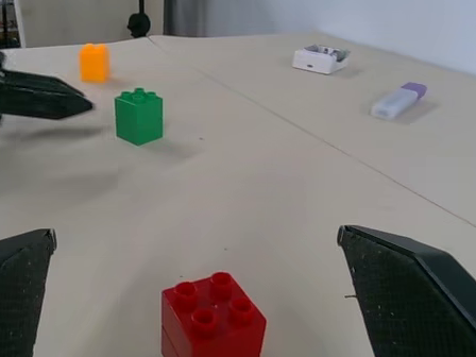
### Imagine looking back at the camera from the far side of the scene. Would the red cube @ <213, 325> be on your right or left compared to the orange-yellow cube @ <95, 56>?
left

### Which side of the red cube @ <213, 325>, left or right as the camera sees it, would you poke so that it slides closer to the orange-yellow cube @ <95, 56>?
right

### Suppose the lens is sharp at the distance of the red cube @ <213, 325>. Is the orange-yellow cube @ <95, 56> blurry from being in front of the focus or behind the focus?
behind the focus

### If depth is the z coordinate along the optical axis, pointing away from the lens, is the depth of the orange-yellow cube @ <95, 56> higher than that of the red cube @ <213, 325>?
yes

